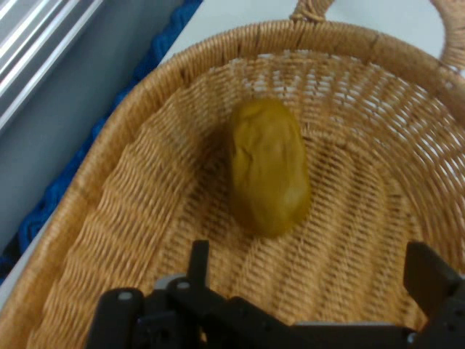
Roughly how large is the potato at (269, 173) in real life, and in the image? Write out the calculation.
Real size ≈ 9.0 cm
Edge pixels: (268, 98), (271, 237)
Size in the image = √((271 - 268)² + (237 - 98)²) = 139 px
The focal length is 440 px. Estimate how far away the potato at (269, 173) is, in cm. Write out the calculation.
Distance = focal length · real size / size in the image = 440 · 9.0 / 139 = 28.5 cm
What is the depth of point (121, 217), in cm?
28.2
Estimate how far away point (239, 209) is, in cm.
26.8
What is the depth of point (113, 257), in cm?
27.6
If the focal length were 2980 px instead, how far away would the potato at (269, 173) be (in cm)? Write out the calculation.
Distance = focal length · real size / size in the image = 2980 · 9.0 / 139 = 192.9 cm
